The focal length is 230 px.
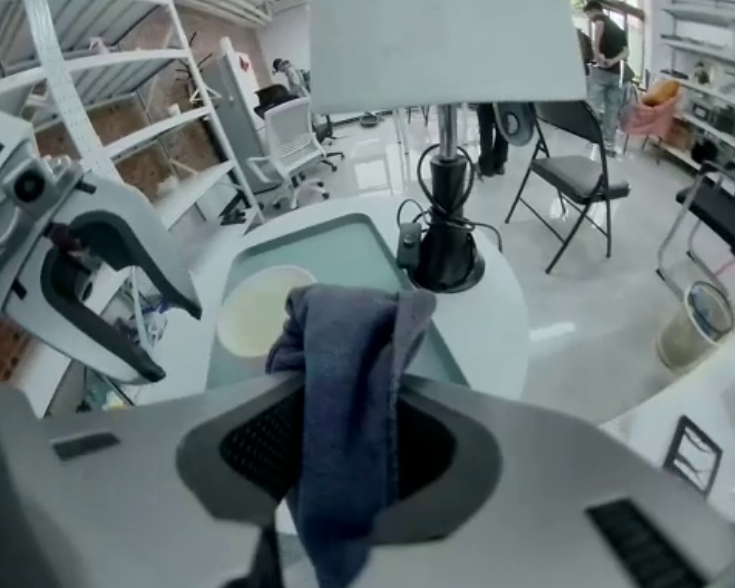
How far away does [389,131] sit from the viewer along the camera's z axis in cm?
299.4

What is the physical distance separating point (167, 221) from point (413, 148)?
252.1 cm

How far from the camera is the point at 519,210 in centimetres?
132.0

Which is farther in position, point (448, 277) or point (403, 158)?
point (403, 158)

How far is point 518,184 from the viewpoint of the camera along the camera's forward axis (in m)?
1.516

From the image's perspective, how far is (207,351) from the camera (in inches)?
9.77

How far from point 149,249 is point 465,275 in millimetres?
274

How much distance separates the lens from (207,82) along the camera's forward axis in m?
1.286

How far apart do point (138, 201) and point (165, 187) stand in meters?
1.749

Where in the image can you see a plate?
(255, 310)

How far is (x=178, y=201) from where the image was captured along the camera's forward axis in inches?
37.49

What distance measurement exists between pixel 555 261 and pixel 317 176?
2.231m

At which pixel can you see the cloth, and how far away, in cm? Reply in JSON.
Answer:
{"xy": [354, 419], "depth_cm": 8.4}

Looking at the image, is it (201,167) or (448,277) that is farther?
(201,167)

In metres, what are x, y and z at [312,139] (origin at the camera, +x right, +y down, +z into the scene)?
(-0.422, -1.237, 1.586)

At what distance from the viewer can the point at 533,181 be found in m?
1.486

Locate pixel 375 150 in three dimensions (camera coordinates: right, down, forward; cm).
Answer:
(14.1, -174.8, 253.8)

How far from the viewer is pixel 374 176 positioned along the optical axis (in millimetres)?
2027

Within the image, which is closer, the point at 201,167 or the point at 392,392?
the point at 392,392
